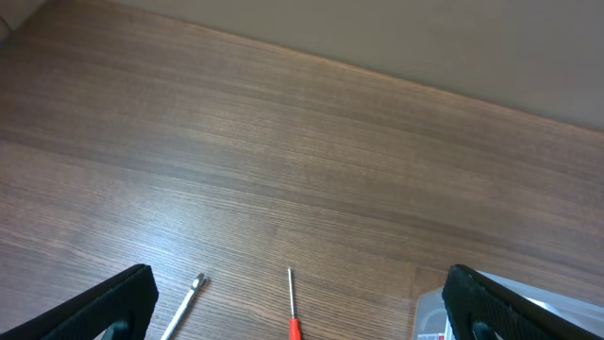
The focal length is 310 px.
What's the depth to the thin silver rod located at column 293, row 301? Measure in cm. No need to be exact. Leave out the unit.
32

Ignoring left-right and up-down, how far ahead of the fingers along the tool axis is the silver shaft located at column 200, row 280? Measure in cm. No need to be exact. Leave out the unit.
17

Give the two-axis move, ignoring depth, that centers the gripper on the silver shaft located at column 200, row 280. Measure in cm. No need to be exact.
left: 11 and down: 17

